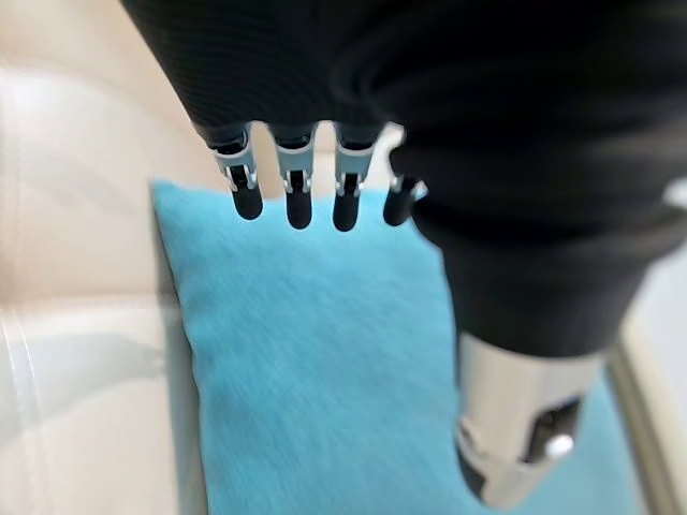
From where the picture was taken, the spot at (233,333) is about 24 centimetres away.
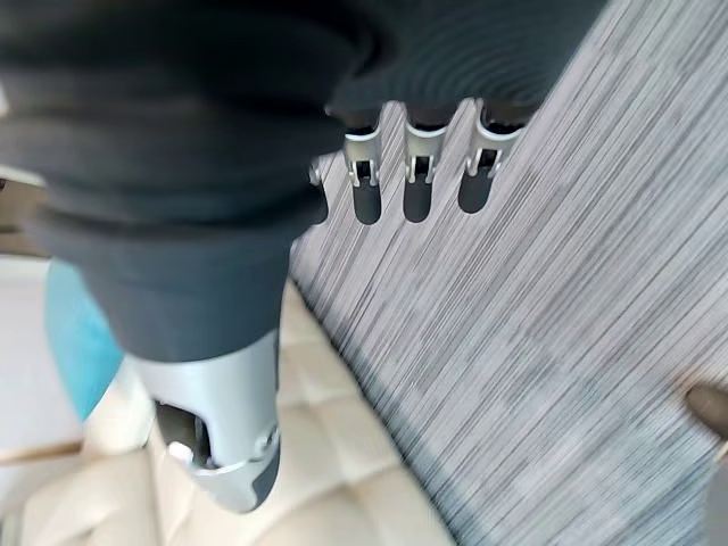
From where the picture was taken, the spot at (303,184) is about 6 centimetres away.
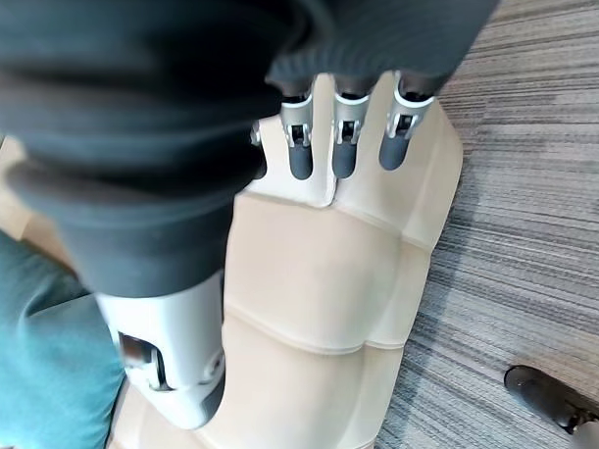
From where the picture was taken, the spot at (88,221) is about 6 centimetres away.
